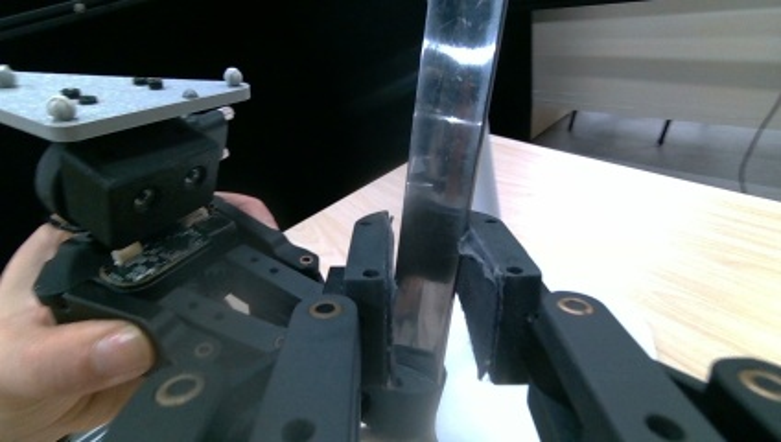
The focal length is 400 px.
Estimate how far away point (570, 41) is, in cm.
145.3
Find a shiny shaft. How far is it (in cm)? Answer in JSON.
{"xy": [465, 23], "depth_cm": 8.3}
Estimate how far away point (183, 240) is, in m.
0.146
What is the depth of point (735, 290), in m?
0.321
